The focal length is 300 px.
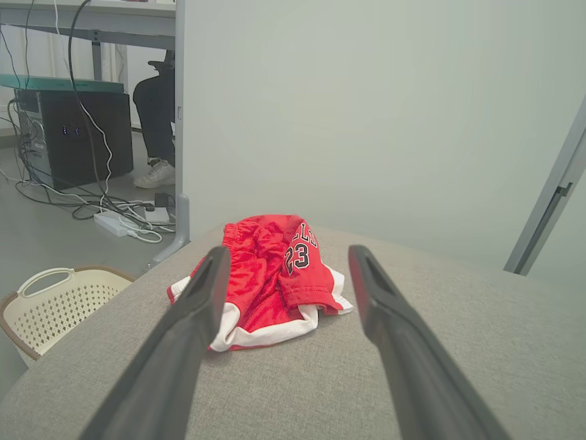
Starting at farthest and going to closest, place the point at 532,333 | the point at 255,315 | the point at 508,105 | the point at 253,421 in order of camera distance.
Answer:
the point at 508,105 → the point at 532,333 → the point at 255,315 → the point at 253,421

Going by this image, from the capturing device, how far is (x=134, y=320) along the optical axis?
11.58 inches

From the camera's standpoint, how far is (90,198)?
1.443m

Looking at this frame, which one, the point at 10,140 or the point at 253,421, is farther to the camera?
the point at 10,140

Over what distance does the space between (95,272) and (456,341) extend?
75.6 cm

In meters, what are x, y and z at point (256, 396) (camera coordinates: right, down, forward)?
(-0.029, 0.138, 0.225)

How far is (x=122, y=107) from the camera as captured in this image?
1.719 metres

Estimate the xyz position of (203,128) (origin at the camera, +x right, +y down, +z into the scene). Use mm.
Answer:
(-257, -261, 873)

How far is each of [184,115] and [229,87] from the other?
0.164 meters

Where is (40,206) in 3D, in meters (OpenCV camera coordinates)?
(-1.123, -0.062, 1.306)

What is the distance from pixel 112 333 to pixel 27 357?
36.9cm

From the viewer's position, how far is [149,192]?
5.357 ft

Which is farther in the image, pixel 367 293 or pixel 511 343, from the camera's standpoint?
pixel 511 343

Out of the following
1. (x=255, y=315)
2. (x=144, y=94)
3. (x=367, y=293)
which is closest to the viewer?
(x=367, y=293)

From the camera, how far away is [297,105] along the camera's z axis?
778 millimetres

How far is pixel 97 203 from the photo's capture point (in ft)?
4.573

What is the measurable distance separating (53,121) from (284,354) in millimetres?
1631

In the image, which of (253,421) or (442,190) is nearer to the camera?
(253,421)

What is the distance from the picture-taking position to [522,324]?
33.5 cm

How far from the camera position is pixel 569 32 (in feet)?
1.890

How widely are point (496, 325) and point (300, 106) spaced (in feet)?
2.113

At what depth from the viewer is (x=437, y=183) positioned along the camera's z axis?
29.18 inches

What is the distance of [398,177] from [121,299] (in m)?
0.663
